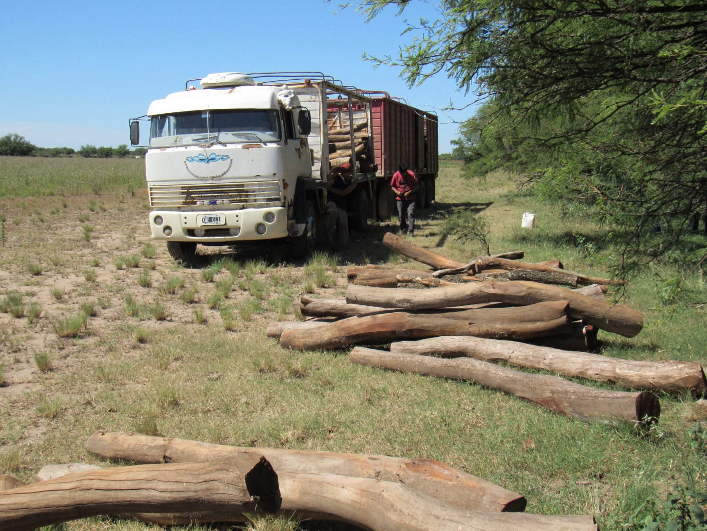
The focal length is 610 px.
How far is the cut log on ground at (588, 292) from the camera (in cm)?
661.3
